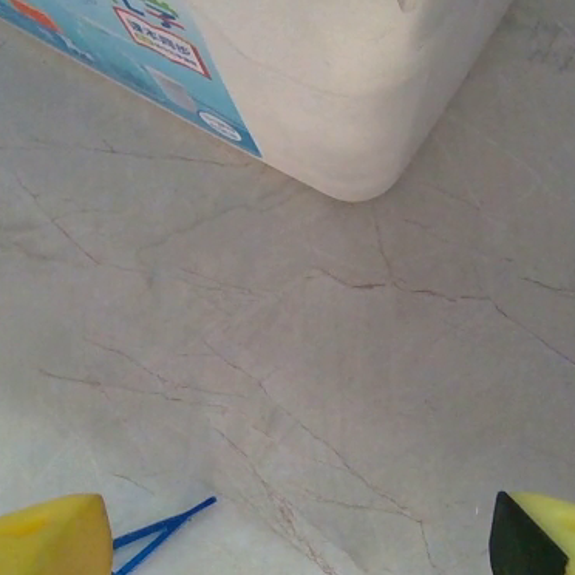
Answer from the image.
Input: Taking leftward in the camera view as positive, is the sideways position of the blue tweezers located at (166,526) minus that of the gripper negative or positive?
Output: positive
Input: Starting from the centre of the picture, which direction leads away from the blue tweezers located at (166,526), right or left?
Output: right
